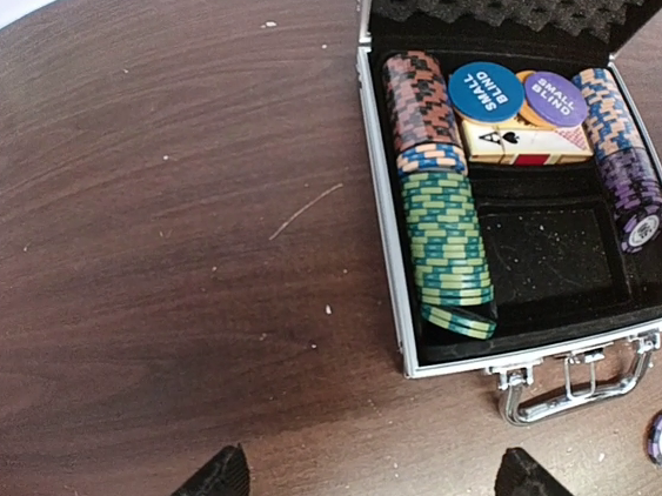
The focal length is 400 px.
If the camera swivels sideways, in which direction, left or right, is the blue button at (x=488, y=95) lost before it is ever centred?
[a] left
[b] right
[a] left
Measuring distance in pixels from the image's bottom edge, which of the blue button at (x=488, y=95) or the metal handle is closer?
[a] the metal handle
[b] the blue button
[a] the metal handle
